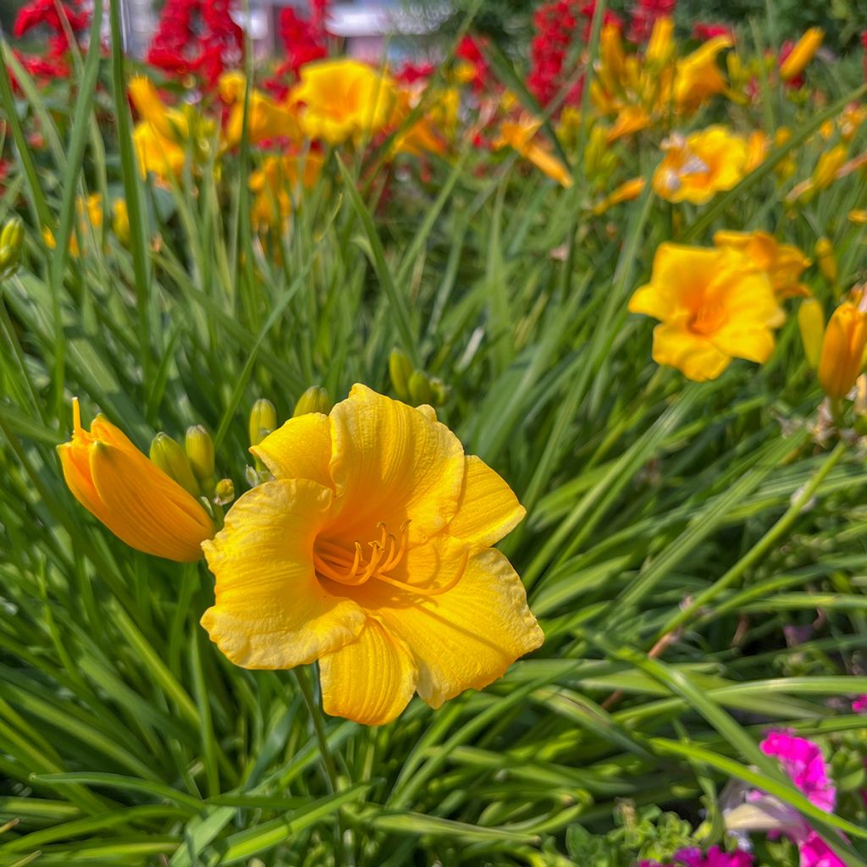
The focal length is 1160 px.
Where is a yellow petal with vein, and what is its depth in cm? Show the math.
Location: (368, 677)
Edge pixels: (331, 715), (402, 642)
Span in pixels = √((402 − 331)² + (715 − 642)²) = 102 px
True span ≈ 2.0 cm
Depth = focal length × true span / span in pixels = 1160 × 2.0 / 102 = 22.7 cm
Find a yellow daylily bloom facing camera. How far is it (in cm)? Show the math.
Location: (371, 562)
Edge pixels: (251, 450), (504, 671)
Span in pixels = √((504 − 251)² + (671 − 450)²) = 336 px
True span ≈ 7.0 cm
Depth = focal length × true span / span in pixels = 1160 × 7.0 / 336 = 24.2 cm
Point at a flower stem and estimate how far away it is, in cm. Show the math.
Location: (317, 726)
Edge pixels: (300, 667), (336, 791)
Span in pixels = √((336 − 300)² + (791 − 667)²) = 129 px
True span ≈ 2.9 cm
Depth = focal length × true span / span in pixels = 1160 × 2.9 / 129 = 26.1 cm
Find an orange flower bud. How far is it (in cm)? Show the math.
Location: (132, 494)
Edge pixels: (73, 438), (201, 554)
Span in pixels = √((201 − 73)² + (554 − 438)²) = 173 px
True span ≈ 3.5 cm
Depth = focal length × true span / span in pixels = 1160 × 3.5 / 173 = 23.5 cm
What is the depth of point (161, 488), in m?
0.23
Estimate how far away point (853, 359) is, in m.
0.30
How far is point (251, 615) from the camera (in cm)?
21.9
